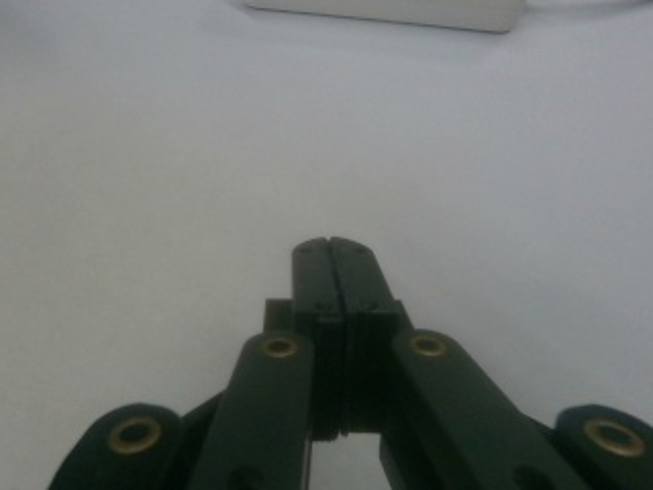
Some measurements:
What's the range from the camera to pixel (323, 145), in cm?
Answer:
21.1
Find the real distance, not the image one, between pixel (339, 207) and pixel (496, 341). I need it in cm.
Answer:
8.0
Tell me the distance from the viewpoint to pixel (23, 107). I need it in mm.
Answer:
212
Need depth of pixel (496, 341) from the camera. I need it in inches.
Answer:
6.5
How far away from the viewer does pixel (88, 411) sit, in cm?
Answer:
13.7
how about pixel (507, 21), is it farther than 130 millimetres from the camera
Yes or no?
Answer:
Yes
